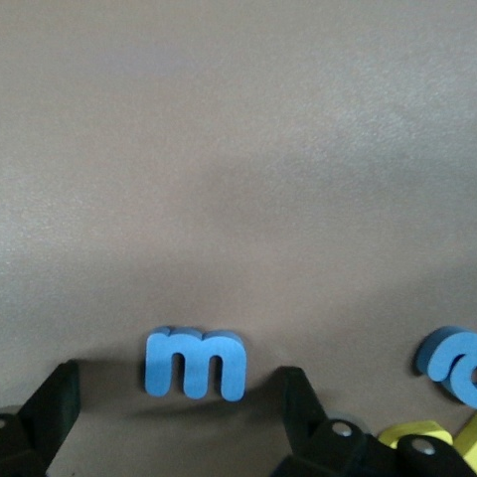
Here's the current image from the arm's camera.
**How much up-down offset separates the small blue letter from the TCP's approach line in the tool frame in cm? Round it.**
up: 2 cm

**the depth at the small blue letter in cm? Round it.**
14 cm

